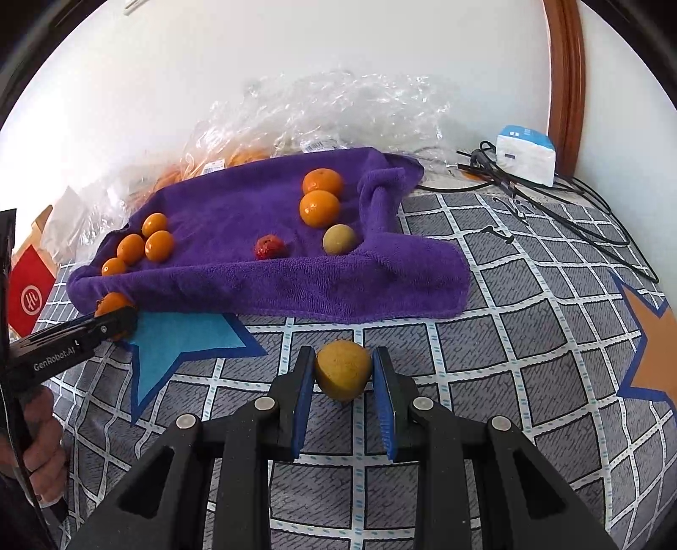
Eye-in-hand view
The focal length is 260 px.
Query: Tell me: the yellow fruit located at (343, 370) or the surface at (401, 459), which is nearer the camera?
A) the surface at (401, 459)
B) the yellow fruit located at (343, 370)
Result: A)
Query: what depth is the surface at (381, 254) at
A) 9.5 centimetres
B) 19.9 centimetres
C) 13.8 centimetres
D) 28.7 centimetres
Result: C)
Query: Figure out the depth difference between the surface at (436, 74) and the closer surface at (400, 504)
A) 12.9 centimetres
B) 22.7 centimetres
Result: B)
